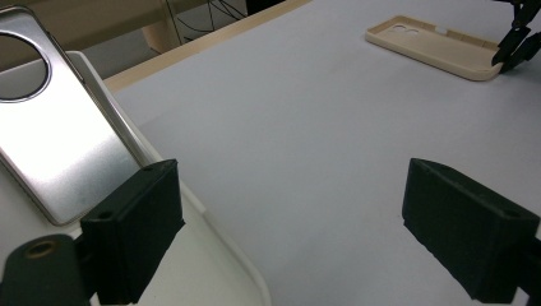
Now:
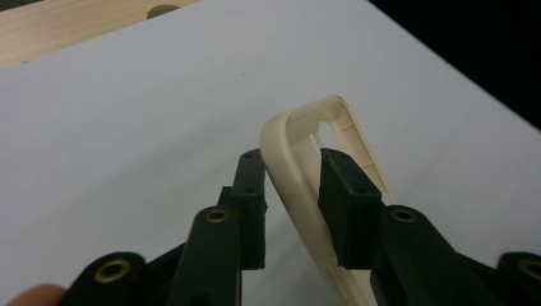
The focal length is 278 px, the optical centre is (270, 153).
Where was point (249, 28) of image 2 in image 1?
[320, 18]
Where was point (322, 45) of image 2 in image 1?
[374, 14]
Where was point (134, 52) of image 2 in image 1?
[252, 40]
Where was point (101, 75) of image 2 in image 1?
[237, 51]
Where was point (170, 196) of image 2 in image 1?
[290, 88]
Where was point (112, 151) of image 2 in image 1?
[251, 75]
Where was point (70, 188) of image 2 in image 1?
[233, 91]
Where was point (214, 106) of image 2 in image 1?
[307, 51]
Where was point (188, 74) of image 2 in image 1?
[286, 42]
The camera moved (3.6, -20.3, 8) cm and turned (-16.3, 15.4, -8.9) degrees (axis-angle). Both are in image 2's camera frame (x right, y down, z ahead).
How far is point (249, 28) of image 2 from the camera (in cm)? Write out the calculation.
Match in image 1: (320, 18)
Lens distortion: small
With the camera's turn undone = (320, 18) rotated by (16.3, -15.4, 8.9) degrees = (278, -88)
Shift in y = -88 − 28 = -116 px
Pixels from centre = -88 − 153 = -241 px
Depth = (focal length × move down − pixels from centre × move ahead) ÷ shift = (278 × (-20.3) − (-241) × 8) ÷ (-116) = (-5643.4 − (-1928)) ÷ (-116) = -3715.4 ÷ (-116) = 32.0 cm
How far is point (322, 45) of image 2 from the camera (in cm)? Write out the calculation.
Match in image 1: (374, 14)
Lens distortion: small
With the camera's turn undone = (374, 14) rotated by (16.3, -15.4, 8.9) degrees = (335, -71)
Shift in y = -71 − 45 = -116 px
Pixels from centre = -71 − 153 = -224 px
Depth = (focal length × move down − pixels from centre × move ahead) ÷ shift = (278 × (-20.3) − (-224) × 8) ÷ (-116) = (-5643.4 − (-1792)) ÷ (-116) = -3851.4 ÷ (-116) = 33.2 cm
